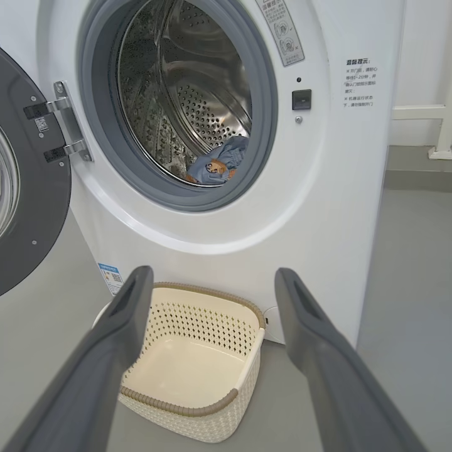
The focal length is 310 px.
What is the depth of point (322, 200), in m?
0.38
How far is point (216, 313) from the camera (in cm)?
57.0
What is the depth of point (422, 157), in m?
0.96
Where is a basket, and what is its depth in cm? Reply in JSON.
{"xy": [192, 375], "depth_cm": 56.7}
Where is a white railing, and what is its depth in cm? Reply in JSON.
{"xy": [451, 112], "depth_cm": 86.5}
